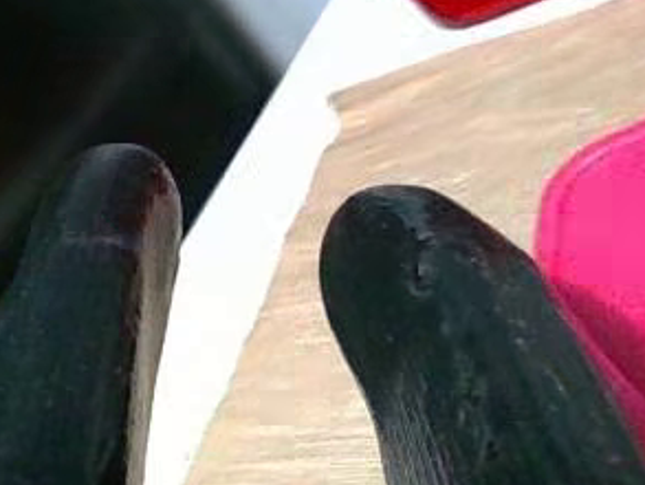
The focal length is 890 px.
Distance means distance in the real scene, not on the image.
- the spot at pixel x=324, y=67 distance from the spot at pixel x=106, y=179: 357 millimetres.
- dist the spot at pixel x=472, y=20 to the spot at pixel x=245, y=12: 333 millimetres.
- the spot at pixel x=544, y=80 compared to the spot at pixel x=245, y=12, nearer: The spot at pixel x=544, y=80.
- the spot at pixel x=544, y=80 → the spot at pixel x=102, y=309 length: 264 millimetres.
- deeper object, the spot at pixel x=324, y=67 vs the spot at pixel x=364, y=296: The spot at pixel x=324, y=67.
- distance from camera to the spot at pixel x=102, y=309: 64 millimetres.
